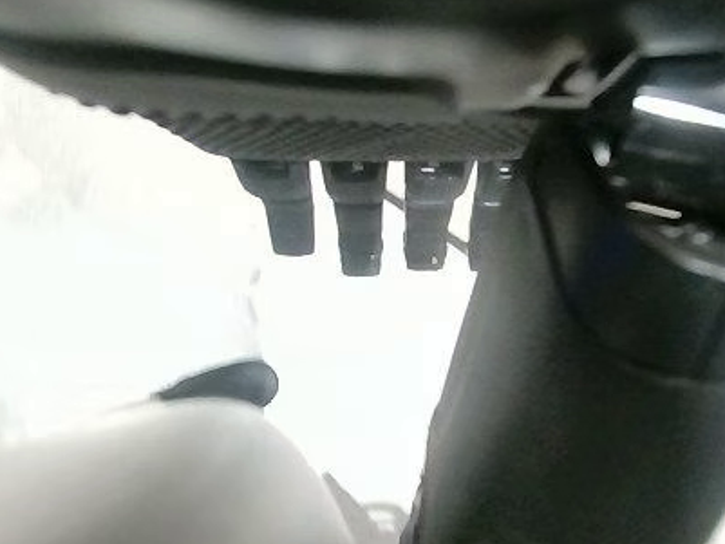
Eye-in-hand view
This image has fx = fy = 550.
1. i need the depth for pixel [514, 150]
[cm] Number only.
6.9
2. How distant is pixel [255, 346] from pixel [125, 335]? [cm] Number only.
12.8
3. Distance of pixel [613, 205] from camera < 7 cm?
yep
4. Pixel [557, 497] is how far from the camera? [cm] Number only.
5.7
